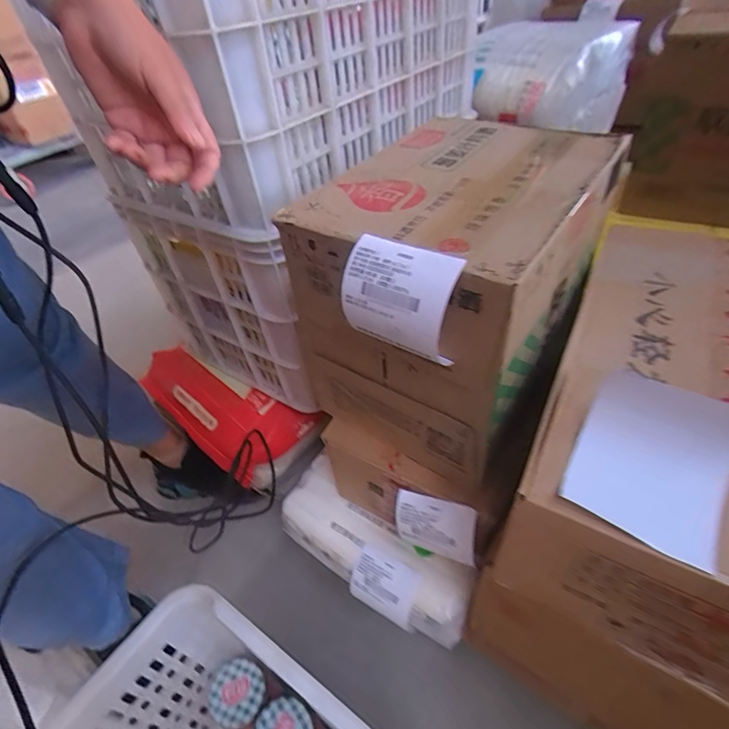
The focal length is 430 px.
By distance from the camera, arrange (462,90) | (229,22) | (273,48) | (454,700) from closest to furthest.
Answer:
(229,22) → (273,48) → (454,700) → (462,90)

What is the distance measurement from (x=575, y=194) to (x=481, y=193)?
0.068 meters

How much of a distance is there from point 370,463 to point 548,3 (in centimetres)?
119.5

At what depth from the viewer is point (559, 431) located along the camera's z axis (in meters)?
0.287

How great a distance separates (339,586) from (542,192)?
0.671 meters

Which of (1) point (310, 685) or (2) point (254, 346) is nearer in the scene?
(1) point (310, 685)

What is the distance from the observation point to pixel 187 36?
362mm

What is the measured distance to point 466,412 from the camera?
0.352 meters

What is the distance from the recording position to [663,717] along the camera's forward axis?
334 millimetres

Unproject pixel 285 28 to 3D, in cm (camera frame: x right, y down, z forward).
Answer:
(-7.3, -31.3, 40.2)

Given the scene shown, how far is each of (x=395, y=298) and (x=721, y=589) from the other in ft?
0.773

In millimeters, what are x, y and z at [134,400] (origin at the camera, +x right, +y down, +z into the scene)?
(-392, 62, 734)

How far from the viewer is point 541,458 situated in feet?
0.907

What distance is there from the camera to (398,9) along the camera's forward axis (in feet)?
1.688

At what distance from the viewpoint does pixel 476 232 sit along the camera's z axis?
30.0 centimetres

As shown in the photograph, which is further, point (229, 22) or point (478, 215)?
point (229, 22)

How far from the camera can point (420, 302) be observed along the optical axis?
0.278m

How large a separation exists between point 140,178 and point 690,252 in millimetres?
629

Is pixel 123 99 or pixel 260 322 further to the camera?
pixel 260 322

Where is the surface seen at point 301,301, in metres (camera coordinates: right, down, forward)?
(-0.058, -0.058, 0.402)

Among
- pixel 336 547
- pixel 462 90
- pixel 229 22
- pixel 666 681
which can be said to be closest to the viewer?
pixel 666 681

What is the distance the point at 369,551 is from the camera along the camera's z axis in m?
0.515

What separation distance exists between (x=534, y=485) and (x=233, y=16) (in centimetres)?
42.6
